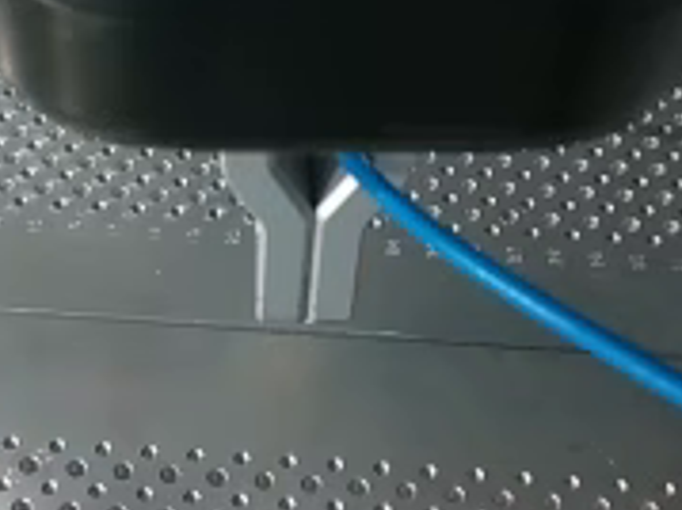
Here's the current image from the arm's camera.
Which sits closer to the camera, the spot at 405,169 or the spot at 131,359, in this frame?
the spot at 131,359

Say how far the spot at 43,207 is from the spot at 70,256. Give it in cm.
approximately 4 cm

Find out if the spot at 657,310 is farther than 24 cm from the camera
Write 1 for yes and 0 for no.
1

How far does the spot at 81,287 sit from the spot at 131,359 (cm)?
approximately 5 cm

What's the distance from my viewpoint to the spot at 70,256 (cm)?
approximately 56 cm

